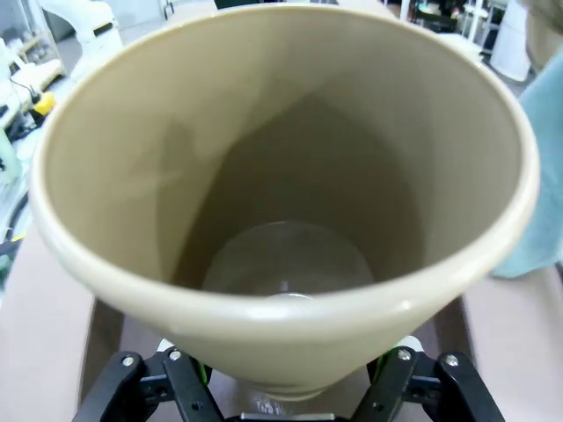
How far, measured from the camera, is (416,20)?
2262 millimetres

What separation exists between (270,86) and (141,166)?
5.5cm

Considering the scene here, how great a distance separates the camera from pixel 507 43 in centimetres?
200.4

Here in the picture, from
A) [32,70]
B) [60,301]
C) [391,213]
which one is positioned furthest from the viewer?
[32,70]

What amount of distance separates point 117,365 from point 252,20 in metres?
0.12

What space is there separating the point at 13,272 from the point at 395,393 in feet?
1.26

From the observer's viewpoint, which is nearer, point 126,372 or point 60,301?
point 126,372

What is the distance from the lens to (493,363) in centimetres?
19.9

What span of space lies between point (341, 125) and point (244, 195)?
55 millimetres

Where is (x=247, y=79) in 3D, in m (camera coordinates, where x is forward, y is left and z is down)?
(0.108, 0.014, -0.050)

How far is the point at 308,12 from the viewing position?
0.304 ft

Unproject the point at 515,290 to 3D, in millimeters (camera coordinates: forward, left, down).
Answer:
(232, -208, 65)

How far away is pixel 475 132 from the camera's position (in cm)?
7.2

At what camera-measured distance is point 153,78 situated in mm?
89

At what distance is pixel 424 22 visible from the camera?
7.328ft

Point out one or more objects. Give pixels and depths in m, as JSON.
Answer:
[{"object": "cup", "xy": [281, 177], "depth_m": 0.144}]

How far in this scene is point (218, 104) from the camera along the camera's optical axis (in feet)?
0.36

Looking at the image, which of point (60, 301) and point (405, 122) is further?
point (60, 301)
